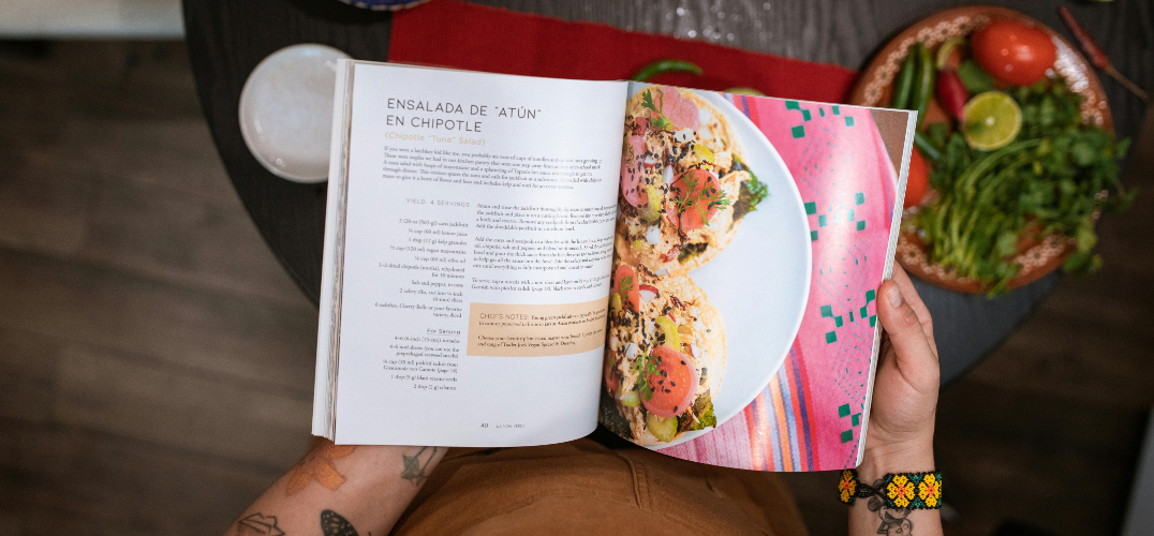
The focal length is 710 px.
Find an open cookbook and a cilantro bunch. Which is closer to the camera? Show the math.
Open cookbook: at (604, 267), depth ≈ 47.3 cm
Cilantro bunch: at (1022, 189), depth ≈ 60.4 cm
Depths: 47.3 < 60.4
Closer: open cookbook
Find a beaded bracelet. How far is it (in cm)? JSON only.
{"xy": [894, 490], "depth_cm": 53.2}
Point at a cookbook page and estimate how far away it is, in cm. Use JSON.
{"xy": [749, 273], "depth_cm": 45.7}
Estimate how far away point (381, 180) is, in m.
0.444
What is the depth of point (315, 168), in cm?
57.1
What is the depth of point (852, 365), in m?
0.473
